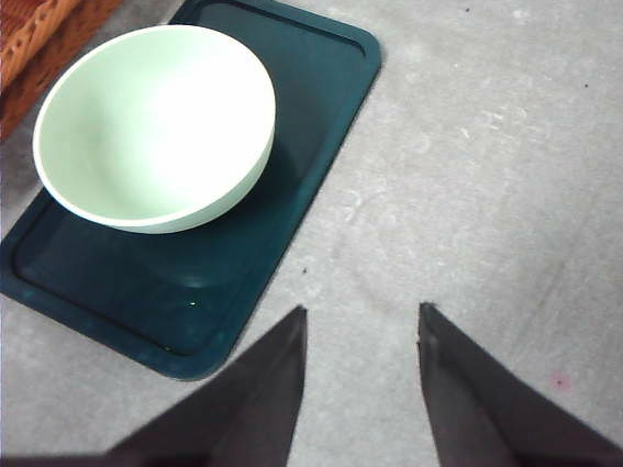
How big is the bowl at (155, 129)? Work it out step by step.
True span ≈ 13.1 cm
Opposite edges: (35, 129), (273, 129)
Apparent span = 273 - 35 = 238 px
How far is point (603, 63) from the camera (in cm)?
36.5
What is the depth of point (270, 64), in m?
0.369
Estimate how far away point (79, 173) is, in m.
0.294
